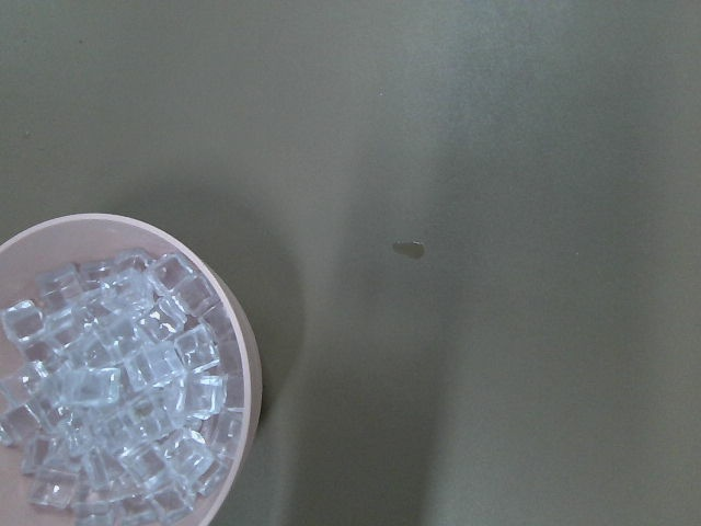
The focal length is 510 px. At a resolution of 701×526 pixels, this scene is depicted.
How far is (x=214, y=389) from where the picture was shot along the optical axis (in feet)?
1.003

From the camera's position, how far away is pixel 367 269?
35.6 centimetres

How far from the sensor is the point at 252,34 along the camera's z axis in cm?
39.7

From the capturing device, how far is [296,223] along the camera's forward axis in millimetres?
370

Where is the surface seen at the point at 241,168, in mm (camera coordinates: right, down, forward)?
(-83, -70, 383)

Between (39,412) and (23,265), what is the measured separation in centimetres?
9.3

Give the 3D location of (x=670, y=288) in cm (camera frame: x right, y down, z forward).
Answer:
(20.3, 1.7, 32.1)

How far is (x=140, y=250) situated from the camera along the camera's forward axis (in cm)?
32.8

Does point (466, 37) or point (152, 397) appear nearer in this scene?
point (152, 397)

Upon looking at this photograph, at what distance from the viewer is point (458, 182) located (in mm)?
354

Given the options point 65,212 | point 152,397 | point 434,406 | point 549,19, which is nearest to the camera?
point 152,397

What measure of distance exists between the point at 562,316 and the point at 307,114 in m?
0.230

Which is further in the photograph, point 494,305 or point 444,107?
point 444,107

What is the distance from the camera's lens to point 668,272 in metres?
0.323

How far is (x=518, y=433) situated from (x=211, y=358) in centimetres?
20.0

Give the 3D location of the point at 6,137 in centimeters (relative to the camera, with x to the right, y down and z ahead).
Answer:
(-29.1, -10.4, 42.4)

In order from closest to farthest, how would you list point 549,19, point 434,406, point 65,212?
point 434,406 → point 549,19 → point 65,212

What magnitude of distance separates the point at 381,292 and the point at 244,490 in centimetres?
16.7

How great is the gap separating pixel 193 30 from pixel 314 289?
0.234 metres

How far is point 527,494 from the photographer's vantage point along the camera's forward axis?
319 millimetres

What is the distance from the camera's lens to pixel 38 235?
300 mm

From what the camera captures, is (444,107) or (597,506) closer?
(597,506)

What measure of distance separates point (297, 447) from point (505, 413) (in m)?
0.141
